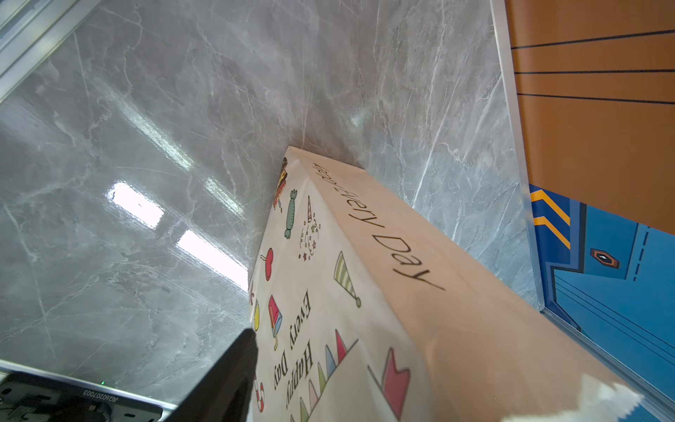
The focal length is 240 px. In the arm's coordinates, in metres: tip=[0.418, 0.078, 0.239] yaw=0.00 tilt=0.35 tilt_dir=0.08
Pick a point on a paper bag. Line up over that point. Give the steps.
Paper bag: at (394, 333)
Going straight down, the gripper lands at: (265, 171)
Error right in the picture ≈ 0.019 m
Error up in the picture ≈ 0.014 m, after correcting for the viewing angle (in raw pixels, the point is below the landing spot)
Picture right, in the arm's axes = (cos(yaw), sin(yaw)) = (cos(0.00), sin(0.00)) = (1.000, 0.000)
Picture up, in the arm's axes = (-sin(yaw), cos(yaw)) = (0.000, 1.000)
Move = error right · picture right + error up · picture up = 0.019 · (1.000, 0.000) + 0.014 · (0.000, 1.000) = (0.019, 0.014) m
Target = tip + move = (0.418, 0.078) + (0.019, 0.014) = (0.437, 0.092) m
Length of the move = √(0.019² + 0.014²) = 0.024 m
Lined up already (within 0.02 m)? 0.024 ≥ 0.02, so no
